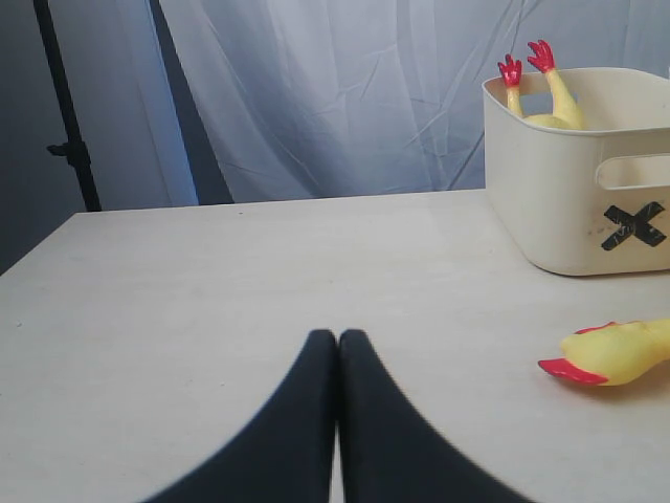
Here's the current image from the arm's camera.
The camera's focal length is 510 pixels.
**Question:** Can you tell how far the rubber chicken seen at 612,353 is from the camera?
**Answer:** 35.8 cm

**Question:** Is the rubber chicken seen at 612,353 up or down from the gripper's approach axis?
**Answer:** Down

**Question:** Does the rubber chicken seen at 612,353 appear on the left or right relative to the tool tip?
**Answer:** Right

